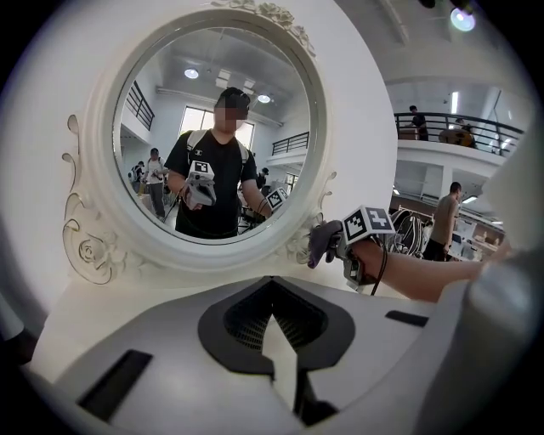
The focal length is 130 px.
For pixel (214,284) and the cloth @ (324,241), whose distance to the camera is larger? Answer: The cloth @ (324,241), I'd say.
